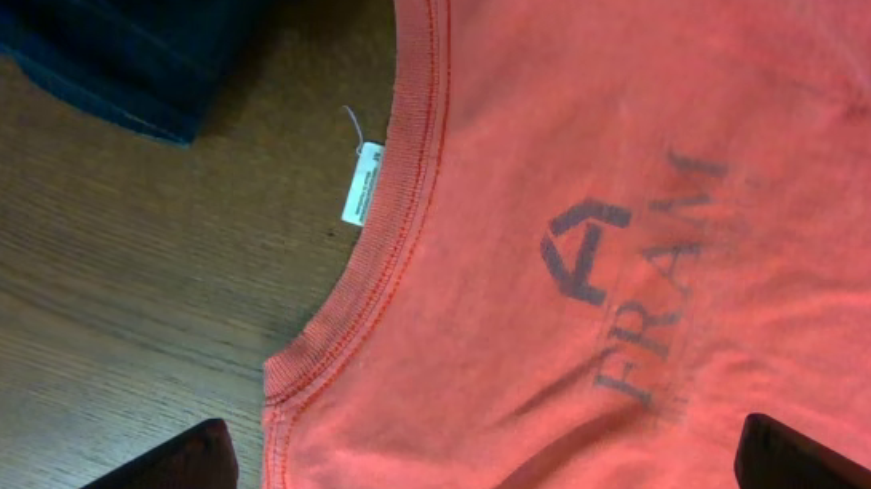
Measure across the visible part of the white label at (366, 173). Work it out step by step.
Physical size: about 3.2 cm
Endpoints: (352, 222), (375, 144)
Apparent size = sqrt((375 - 352)^2 + (222 - 144)^2) = 81 px
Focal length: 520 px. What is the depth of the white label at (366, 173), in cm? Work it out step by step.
Depth = focal length * physical size / apparent size = 520 * 3.2 / 81 = 20.5 cm
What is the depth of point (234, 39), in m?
0.184
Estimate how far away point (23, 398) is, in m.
0.218
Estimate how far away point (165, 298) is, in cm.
21.2
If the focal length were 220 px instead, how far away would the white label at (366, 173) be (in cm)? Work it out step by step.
Depth = focal length * physical size / apparent size = 220 * 3.2 / 81 = 8.7 cm
